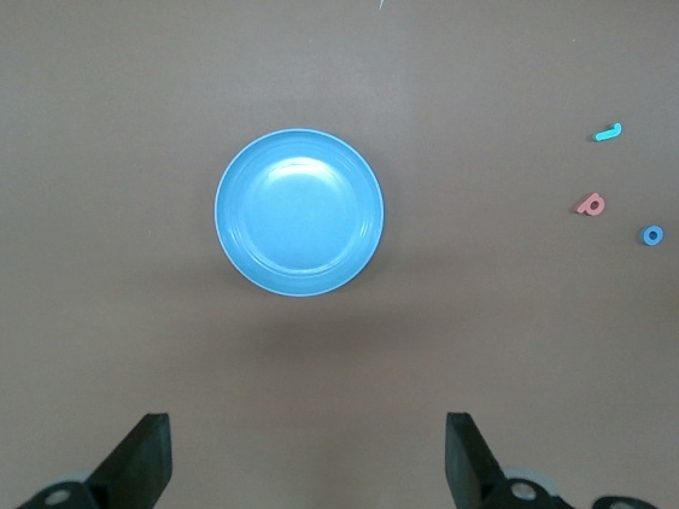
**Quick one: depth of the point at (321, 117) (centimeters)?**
55.0

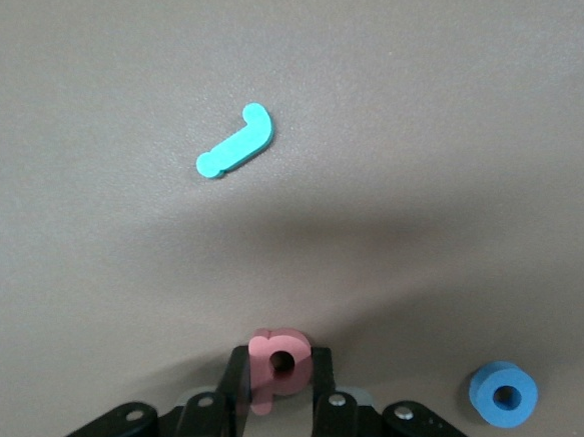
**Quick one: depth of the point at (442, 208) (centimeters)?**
15.1

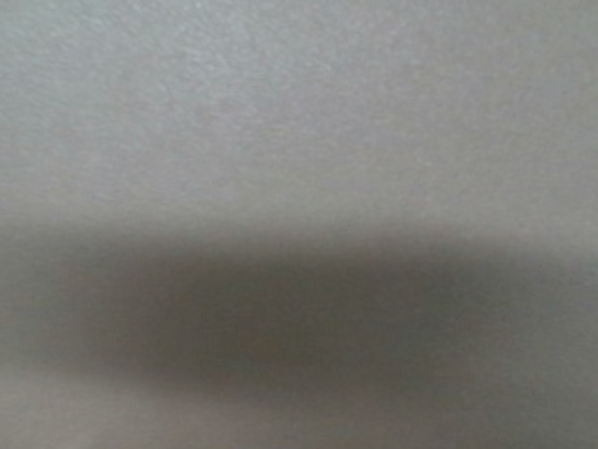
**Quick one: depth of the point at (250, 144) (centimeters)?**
14.7

